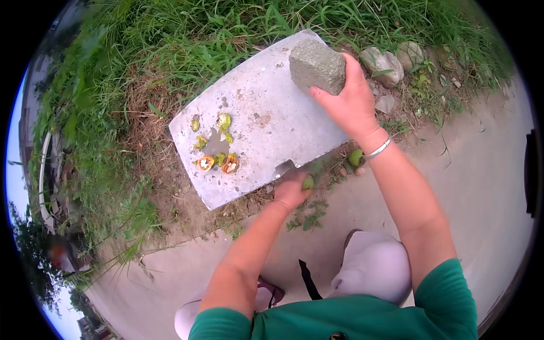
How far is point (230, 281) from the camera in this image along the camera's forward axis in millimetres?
228

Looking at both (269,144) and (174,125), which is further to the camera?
(174,125)

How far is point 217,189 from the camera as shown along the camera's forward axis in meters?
0.376

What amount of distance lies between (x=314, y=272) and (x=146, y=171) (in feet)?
2.715

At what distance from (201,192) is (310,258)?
43.3 cm

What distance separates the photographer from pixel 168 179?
64.7cm

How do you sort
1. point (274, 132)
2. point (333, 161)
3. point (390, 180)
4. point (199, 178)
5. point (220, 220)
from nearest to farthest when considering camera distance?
point (390, 180)
point (274, 132)
point (199, 178)
point (333, 161)
point (220, 220)

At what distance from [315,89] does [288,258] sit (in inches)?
21.82

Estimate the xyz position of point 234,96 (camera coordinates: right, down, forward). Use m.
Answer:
(-0.080, -0.163, 0.335)

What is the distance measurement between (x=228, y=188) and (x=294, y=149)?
0.163 meters

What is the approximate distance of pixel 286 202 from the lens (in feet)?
1.310

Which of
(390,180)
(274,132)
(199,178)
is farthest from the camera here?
(199,178)

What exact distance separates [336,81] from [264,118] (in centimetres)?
16.3

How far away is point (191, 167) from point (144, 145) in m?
0.466

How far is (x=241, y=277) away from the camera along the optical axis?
25.1cm

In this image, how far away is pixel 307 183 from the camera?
452 millimetres

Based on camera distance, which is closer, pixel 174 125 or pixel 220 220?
pixel 174 125

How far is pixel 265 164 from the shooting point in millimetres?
342

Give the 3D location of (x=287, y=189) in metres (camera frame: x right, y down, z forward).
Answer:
(0.038, 0.039, 0.422)

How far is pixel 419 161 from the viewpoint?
45.4 centimetres

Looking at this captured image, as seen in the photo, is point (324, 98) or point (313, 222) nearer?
point (324, 98)

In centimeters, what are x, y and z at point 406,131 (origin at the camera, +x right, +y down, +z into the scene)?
(43.8, -13.8, 43.4)

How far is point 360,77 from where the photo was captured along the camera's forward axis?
193mm
